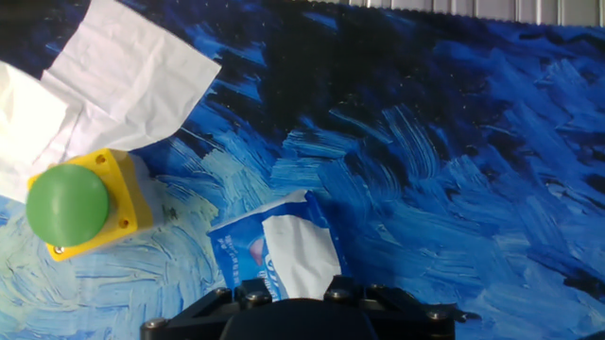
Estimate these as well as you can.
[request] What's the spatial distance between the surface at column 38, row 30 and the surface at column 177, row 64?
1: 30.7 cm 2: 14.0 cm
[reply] 2
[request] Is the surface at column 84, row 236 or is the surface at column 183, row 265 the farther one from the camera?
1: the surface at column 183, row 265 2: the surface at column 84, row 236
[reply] 1
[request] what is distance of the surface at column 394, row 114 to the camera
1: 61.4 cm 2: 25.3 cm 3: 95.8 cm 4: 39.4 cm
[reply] 4
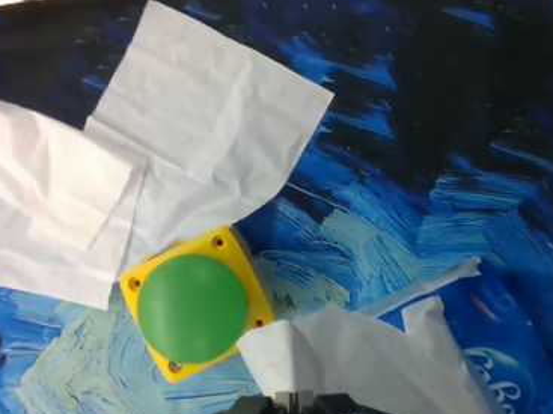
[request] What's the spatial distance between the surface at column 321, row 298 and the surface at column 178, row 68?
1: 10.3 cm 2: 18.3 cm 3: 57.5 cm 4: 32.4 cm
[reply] 2
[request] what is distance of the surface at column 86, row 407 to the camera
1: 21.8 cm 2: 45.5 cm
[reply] 2
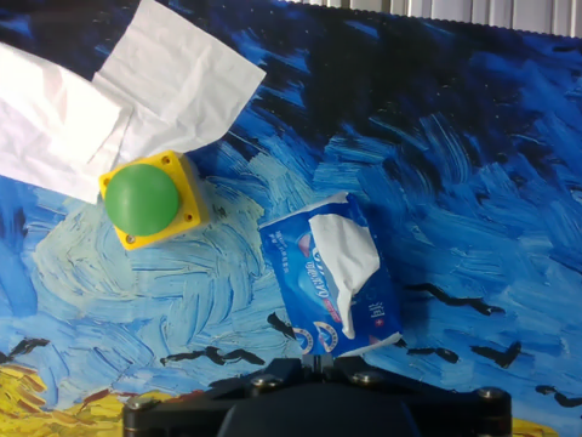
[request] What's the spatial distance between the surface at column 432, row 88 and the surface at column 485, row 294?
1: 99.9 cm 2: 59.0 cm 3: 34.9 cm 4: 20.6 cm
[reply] 4
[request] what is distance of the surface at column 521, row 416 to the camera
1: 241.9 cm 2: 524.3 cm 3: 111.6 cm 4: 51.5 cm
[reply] 4
